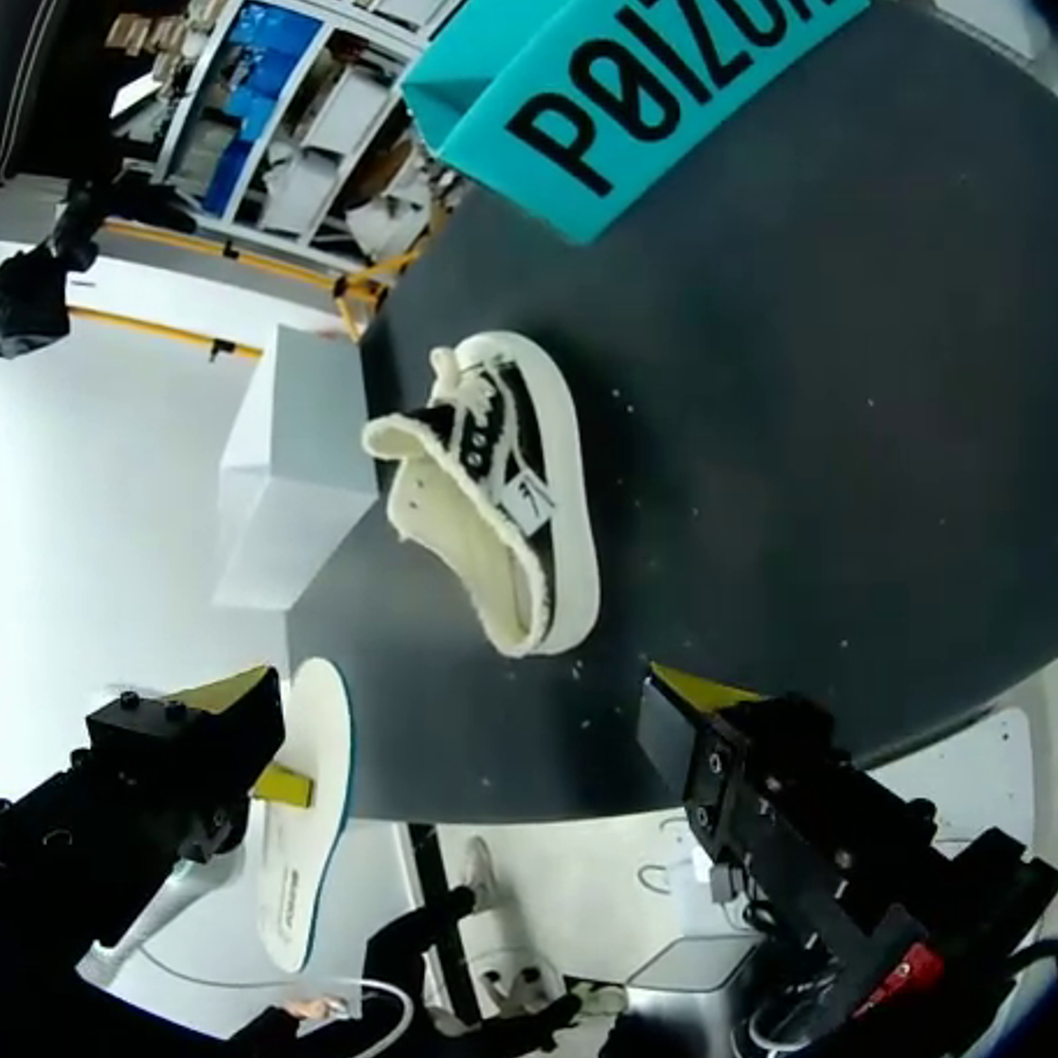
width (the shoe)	13.9cm.
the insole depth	25.8cm.
